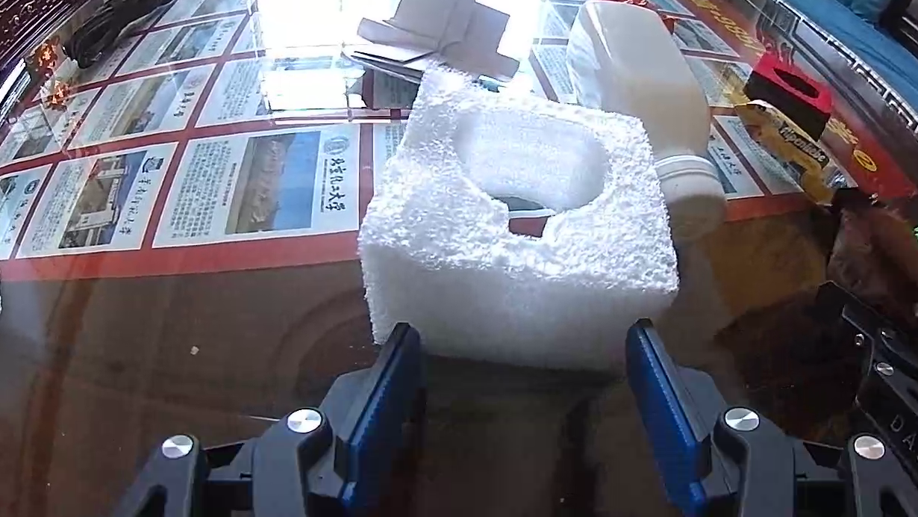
Operator: Would a line sliding down from the top of the photo reach the white plastic bottle located at (628, 67) before the white foam block located at (557, 299)?
Robot: yes
Operator: If the photo were rotated 90 degrees clockwise, which would be further right: the white plastic bottle located at (628, 67) or the white foam block located at (557, 299)?
Robot: the white plastic bottle
Operator: After spinning the image a half circle, would the white plastic bottle located at (628, 67) lie right or left of centre?
Robot: left
